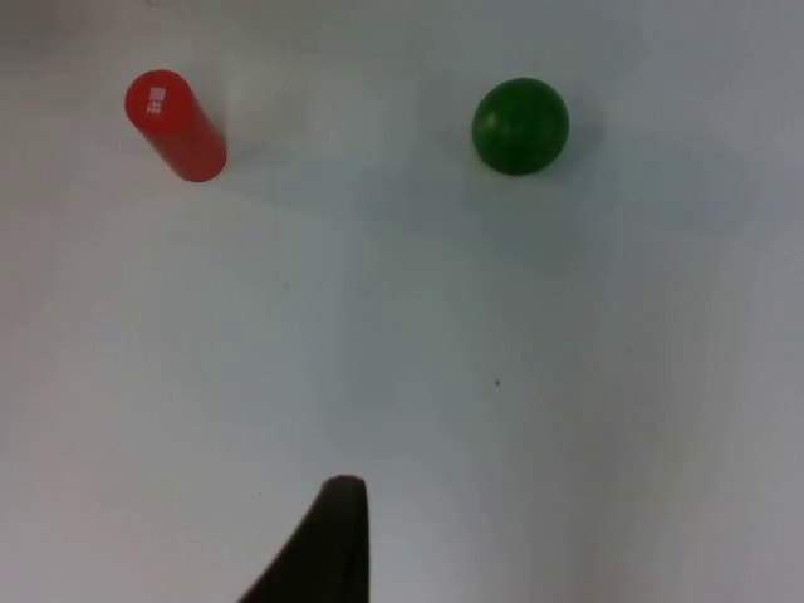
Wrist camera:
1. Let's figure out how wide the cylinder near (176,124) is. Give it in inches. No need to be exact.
1
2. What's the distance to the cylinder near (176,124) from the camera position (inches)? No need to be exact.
13
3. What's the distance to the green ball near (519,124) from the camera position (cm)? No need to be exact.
35
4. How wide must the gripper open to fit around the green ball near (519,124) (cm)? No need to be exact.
4
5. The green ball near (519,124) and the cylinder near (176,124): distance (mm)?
150
